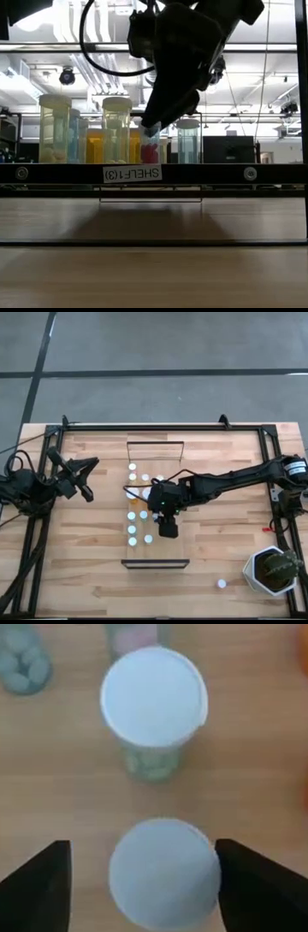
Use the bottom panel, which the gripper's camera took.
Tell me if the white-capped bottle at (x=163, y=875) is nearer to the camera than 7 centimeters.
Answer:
No
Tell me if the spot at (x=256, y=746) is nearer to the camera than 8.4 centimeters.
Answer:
No
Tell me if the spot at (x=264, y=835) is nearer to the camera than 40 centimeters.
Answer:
Yes
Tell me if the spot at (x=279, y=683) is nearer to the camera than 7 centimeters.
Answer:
No
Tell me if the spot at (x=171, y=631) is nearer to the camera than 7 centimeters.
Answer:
No
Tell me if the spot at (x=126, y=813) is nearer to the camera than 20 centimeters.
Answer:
Yes
